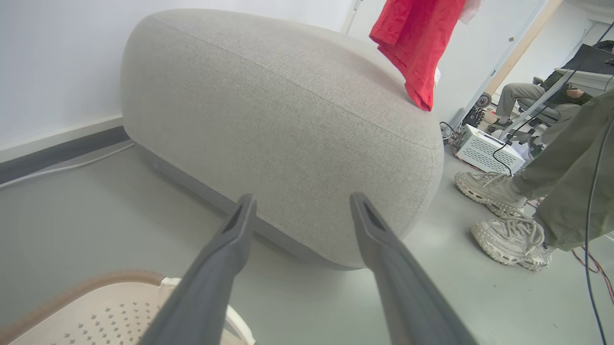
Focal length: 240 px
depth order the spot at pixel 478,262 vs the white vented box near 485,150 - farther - The white vented box near 485,150
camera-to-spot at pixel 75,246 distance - 0.349 m
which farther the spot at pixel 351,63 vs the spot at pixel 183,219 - The spot at pixel 183,219
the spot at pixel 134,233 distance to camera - 0.403 m
